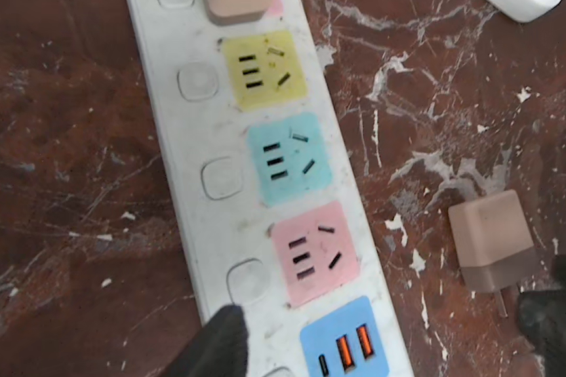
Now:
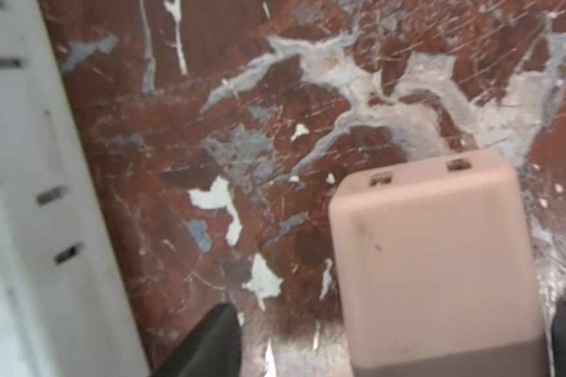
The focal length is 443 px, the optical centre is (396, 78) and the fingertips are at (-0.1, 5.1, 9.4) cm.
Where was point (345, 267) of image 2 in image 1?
[475, 227]
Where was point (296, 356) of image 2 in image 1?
[434, 298]
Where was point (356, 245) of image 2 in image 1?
[479, 217]
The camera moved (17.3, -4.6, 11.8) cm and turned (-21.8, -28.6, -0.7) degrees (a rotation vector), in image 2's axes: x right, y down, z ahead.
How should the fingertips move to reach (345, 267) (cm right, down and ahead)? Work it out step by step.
Match in image 1: (475, 227)
Lens distortion: small
With the camera's turn undone = (475, 227) rotated by (21.8, 28.6, 0.7) degrees = (738, 67)
Shift in x = 738 - 345 = 393 px
Pixels from centre = 738 - 396 = 342 px
Depth = (focal length * move right - pixels from centre * move ahead) / shift = (443 * 17.3 - 342 * 11.8) / 393 = (7663.9 - 4035.6) / 393 = 3628.3 / 393 = 9.2 cm
Right of the camera ≈ -1.0 cm
Down from the camera ≈ 3.7 cm
From the fingertips = (right, down, depth) - fingertips = (-1.0, 3.7, 9.2) - (-0.1, 5.1, 9.4) = (-0.9, -1.4, -0.2) cm
Between the fingers? maybe
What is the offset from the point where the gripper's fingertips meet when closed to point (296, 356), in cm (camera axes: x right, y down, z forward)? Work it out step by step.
Match in image 1: (434, 298)
Lens distortion: small
With the camera's turn undone = (434, 298) rotated by (21.8, 28.6, 0.7) degrees = (669, 133)
Shift in x = 669 - 296 = 373 px
Pixels from centre = 669 - 396 = 273 px
Depth = (focal length * move right - pixels from centre * move ahead) / shift = (443 * 17.3 - 273 * 11.8) / 373 = (7663.9 - 3221.4) / 373 = 4442.5 / 373 = 11.9 cm
Right of the camera ≈ -2.7 cm
Down from the camera ≈ 7.0 cm
From the fingertips = (right, down, depth) - fingertips = (-2.7, 7.0, 11.9) - (-0.1, 5.1, 9.4) = (-2.6, 1.9, 2.5) cm
Between the fingers? no
